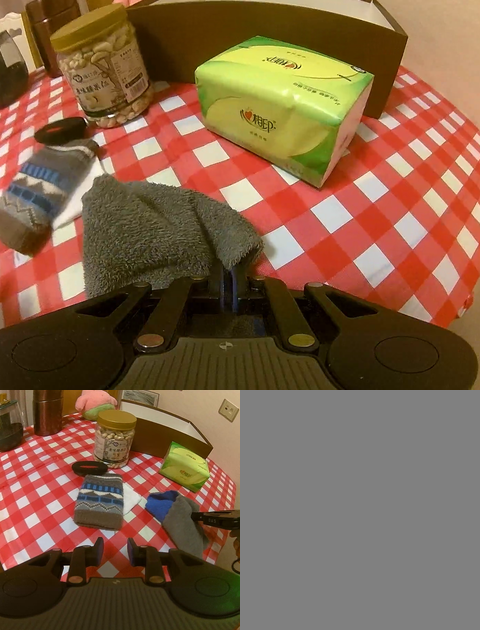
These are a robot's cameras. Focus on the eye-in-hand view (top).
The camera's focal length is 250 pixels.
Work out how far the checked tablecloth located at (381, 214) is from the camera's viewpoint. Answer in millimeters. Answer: Somewhere near 201 mm.
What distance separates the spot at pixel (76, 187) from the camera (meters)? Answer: That's 0.223 m.
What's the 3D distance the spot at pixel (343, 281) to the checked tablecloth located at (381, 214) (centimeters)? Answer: It's about 7.3 cm.
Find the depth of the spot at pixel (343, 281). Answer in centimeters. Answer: Close to 17.1 cm.
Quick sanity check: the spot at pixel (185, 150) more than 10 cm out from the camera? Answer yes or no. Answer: yes
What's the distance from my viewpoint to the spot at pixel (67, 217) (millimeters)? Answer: The depth is 204 mm.
